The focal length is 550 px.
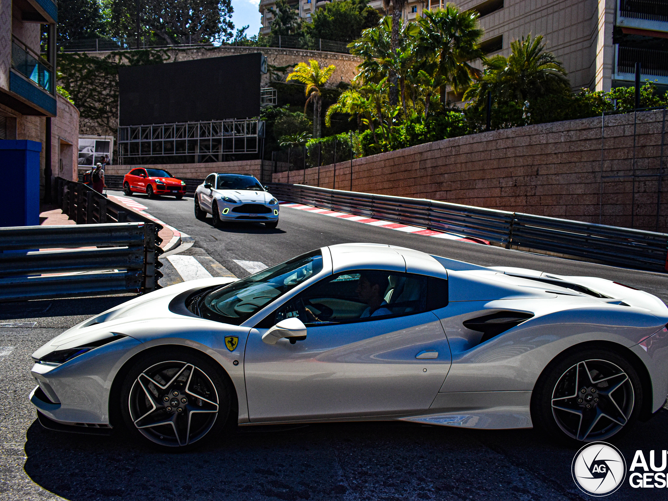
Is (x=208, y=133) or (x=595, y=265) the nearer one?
(x=595, y=265)

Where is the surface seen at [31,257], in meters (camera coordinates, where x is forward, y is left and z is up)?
(6.87, 3.76, -0.09)

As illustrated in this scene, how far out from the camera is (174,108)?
143 ft

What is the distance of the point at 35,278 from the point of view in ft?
22.8

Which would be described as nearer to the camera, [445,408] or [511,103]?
[445,408]

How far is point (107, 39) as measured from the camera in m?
56.5

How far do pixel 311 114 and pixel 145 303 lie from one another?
48909mm

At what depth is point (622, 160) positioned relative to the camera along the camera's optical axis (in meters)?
16.3

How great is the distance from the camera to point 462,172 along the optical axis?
2168cm

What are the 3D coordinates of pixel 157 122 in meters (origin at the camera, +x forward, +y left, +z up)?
(44.84, 14.35, 10.42)

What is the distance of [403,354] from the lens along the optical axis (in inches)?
131

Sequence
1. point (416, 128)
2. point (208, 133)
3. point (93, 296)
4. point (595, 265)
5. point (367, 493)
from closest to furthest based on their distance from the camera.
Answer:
1. point (367, 493)
2. point (93, 296)
3. point (595, 265)
4. point (416, 128)
5. point (208, 133)

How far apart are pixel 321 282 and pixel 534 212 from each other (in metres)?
16.7

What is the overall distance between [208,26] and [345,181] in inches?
2103

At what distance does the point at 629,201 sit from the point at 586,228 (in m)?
3.57

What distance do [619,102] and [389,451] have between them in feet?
55.9

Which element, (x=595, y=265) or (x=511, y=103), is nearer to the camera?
(x=595, y=265)

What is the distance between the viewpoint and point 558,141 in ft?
59.0

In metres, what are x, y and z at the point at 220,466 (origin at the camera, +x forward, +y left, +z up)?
(3.08, 0.63, -1.20)

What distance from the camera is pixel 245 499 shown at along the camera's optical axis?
2749 millimetres

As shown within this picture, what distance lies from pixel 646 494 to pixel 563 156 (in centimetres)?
1648

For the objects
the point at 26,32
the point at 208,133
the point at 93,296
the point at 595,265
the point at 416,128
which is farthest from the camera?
the point at 208,133

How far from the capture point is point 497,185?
66.1ft
